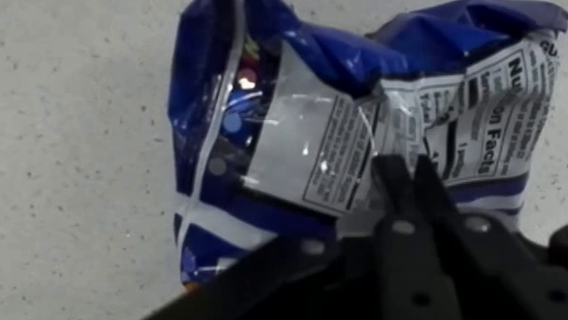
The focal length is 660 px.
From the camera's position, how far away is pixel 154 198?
0.959ft

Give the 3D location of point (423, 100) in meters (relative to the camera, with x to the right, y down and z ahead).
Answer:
(0.034, -0.015, 0.160)

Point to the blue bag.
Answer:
[346,140]

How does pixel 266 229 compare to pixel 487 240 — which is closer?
pixel 487 240

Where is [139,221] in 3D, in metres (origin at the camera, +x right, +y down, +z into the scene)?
(-0.065, 0.028, 0.298)

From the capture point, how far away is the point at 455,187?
173mm

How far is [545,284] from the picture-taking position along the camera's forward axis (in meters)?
0.103

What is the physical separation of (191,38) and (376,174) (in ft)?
0.191

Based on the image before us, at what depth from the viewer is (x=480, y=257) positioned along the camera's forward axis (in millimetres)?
119

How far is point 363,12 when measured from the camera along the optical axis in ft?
0.824

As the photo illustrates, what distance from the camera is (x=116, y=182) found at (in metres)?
0.287

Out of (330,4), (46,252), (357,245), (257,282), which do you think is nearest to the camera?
(257,282)

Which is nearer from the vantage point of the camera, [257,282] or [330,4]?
[257,282]

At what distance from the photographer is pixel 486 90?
0.163 meters

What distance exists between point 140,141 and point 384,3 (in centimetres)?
11.5

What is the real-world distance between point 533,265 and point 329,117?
67mm

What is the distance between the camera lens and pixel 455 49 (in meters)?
0.162

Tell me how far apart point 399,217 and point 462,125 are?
45mm
